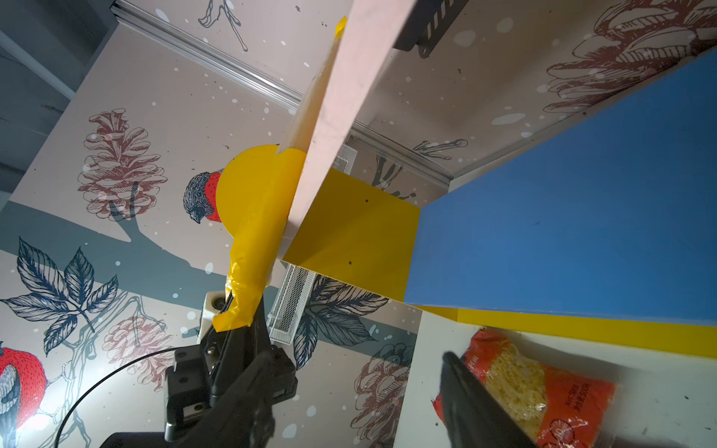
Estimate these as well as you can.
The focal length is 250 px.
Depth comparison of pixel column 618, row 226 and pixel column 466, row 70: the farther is pixel column 466, row 70.
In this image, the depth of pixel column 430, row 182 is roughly 82 centimeters.
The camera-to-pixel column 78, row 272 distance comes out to 53 centimeters.
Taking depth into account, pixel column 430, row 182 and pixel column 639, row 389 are 62 centimeters apart.
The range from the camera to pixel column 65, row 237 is 53 centimeters.
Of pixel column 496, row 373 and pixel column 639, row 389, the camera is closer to pixel column 639, row 389.
